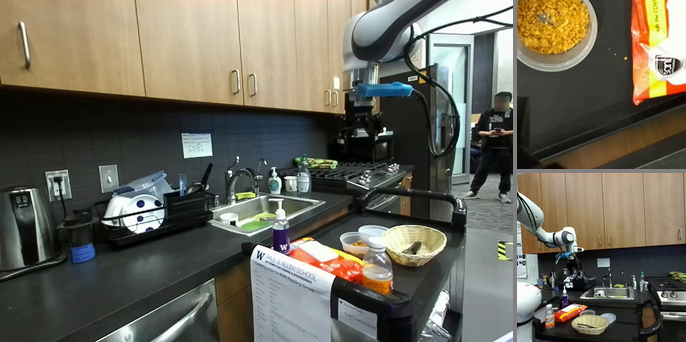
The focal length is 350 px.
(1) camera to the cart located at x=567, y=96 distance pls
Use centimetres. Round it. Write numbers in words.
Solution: fifty-three centimetres
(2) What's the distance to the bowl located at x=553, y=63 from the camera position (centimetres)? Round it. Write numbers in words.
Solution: forty-seven centimetres
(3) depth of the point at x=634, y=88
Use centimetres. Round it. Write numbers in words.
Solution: fifty centimetres
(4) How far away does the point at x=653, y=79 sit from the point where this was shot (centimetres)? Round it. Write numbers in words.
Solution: forty-eight centimetres
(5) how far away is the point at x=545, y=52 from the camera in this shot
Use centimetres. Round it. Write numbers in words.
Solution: forty-eight centimetres
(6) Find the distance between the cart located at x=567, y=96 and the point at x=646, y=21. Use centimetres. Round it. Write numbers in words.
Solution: seventeen centimetres
